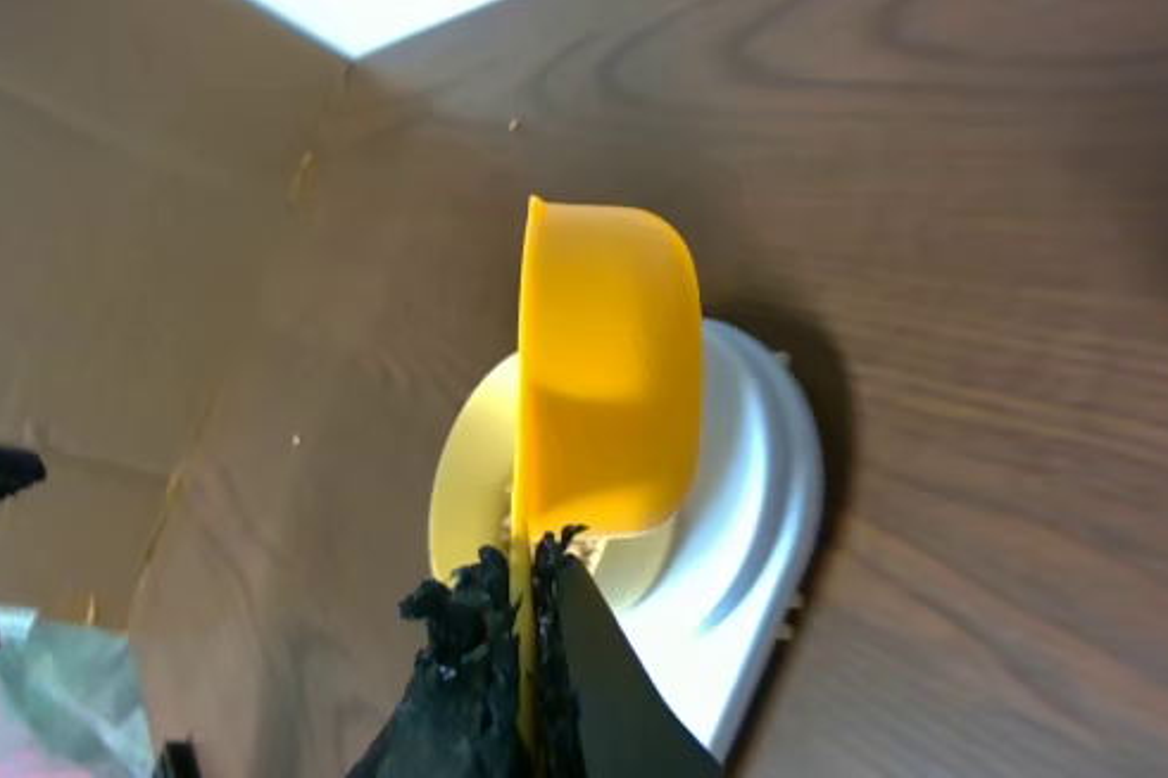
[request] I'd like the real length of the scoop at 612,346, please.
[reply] It comes to about 6.0cm.
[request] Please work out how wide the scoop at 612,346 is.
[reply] 3.1cm
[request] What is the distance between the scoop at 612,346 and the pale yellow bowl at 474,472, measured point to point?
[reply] Best guess: 24.1cm.
